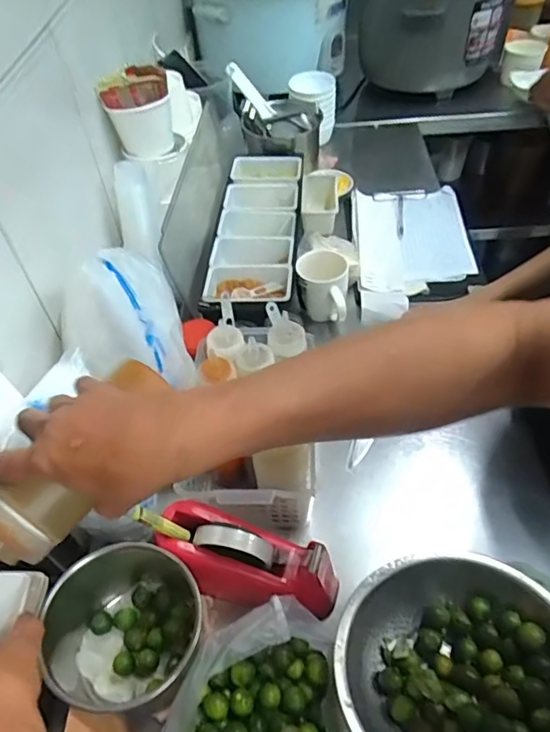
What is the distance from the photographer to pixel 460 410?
1.183 ft

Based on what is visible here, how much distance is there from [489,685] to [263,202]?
2.881 ft

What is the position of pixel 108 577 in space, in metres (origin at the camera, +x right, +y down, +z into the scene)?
(-0.209, 0.267, 0.619)

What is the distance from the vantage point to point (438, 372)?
1.121 feet

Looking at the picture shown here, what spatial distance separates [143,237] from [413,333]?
61.4cm

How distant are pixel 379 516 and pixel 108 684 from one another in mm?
392

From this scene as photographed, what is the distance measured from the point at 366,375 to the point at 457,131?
131.3cm

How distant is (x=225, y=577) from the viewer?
556 millimetres

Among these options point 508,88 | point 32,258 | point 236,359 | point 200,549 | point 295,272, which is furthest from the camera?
point 508,88

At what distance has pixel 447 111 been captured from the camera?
1.40 metres

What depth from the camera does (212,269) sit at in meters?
0.92

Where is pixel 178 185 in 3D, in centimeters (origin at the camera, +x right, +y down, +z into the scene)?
(-15.4, -28.3, 86.4)

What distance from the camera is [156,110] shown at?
0.86 metres

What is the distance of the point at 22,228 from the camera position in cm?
74.1

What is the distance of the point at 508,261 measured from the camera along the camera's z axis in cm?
173.7

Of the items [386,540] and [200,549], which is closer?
[200,549]

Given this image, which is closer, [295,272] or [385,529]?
[385,529]

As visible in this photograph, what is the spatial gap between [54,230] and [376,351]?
0.61 metres

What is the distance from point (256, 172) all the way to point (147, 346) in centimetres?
64.7

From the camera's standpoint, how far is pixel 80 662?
0.54 meters

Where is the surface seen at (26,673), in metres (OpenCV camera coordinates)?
(-0.181, 0.224, 0.351)

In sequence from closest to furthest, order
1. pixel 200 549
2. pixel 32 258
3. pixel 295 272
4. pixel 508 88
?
pixel 200 549
pixel 32 258
pixel 295 272
pixel 508 88
